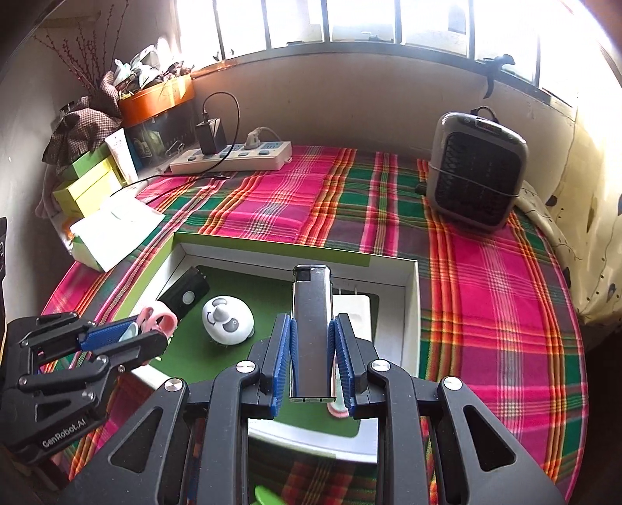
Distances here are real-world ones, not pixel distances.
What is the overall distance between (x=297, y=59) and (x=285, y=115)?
13.7 centimetres

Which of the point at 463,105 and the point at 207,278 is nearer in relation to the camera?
the point at 207,278

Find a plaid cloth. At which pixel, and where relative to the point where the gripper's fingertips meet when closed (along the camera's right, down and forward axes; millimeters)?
(486,272), offset (188, -24, 76)

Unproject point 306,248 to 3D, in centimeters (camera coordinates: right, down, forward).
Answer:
(-0.3, -1.0, 19.7)

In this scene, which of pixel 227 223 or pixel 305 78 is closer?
pixel 227 223

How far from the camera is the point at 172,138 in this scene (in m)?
0.507

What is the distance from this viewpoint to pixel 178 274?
0.764 feet

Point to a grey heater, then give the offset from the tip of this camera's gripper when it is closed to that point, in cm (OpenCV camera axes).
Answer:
(476, 171), offset (18.3, -13.5, 7.3)

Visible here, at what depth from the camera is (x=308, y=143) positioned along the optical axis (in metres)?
0.487

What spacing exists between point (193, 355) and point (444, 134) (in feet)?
1.077

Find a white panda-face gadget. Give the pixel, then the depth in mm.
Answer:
(228,320), 168 mm

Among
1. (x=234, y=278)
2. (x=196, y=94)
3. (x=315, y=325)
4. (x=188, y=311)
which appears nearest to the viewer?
(x=315, y=325)

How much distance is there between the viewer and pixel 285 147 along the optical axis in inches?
15.17

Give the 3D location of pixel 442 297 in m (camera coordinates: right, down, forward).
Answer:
(0.120, 0.033, 0.192)

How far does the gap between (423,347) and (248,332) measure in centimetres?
13.7

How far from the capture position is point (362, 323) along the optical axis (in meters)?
0.160

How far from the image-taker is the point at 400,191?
0.312 meters

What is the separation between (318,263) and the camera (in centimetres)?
20.4

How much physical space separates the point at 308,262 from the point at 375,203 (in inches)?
5.49

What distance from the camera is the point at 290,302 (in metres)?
0.200
